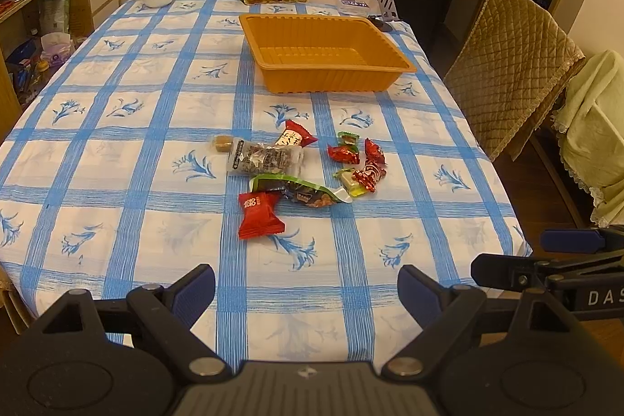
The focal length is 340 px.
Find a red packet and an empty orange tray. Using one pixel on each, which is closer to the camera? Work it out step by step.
Red packet: at (260, 214), depth ≈ 34.3 cm
Empty orange tray: at (325, 75), depth ≈ 50.7 cm
Compare the depths: 34.3 < 50.7
Answer: red packet
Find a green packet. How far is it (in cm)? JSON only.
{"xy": [295, 191], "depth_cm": 37.3}
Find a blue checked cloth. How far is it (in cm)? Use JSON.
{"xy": [134, 181], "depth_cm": 37.1}
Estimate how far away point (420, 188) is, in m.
0.443
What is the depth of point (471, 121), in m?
1.068
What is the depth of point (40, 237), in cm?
29.7
